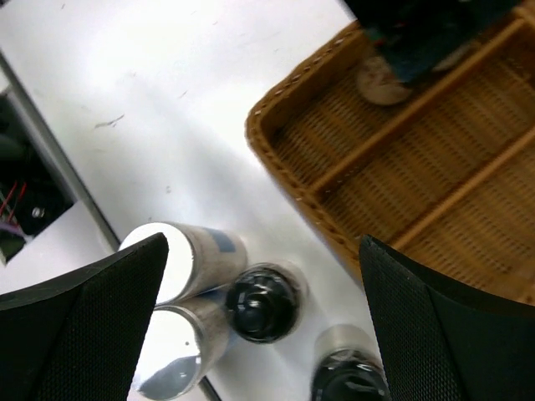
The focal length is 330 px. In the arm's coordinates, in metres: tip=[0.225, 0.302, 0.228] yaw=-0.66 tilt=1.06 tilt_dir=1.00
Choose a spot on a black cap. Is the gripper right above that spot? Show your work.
Black cap: pixel (262, 305)
Where the gripper would land: (303, 250)
Offset right in the image ≈ -0.019 m
Offset up in the image ≈ -0.043 m
Image right, in the arm's axes = (cos(yaw), sin(yaw)) = (cos(-0.66), sin(-0.66)) = (0.790, -0.613)
Image up, in the arm's axes = (-sin(yaw), cos(yaw)) = (0.613, 0.790)
Move = offset right × image right + offset up × image up = -0.019 × (0.790, -0.613) + (-0.043) × (0.613, 0.790) = (-0.041, -0.022) m
Goal = tip + move = (0.225, 0.302) + (-0.041, -0.022) = (0.184, 0.280) m
Distance to move = √((-0.041)² + (-0.022)²) = 0.047 m
Lined up (within 0.02 m)? 0.047 ≥ 0.02, so no
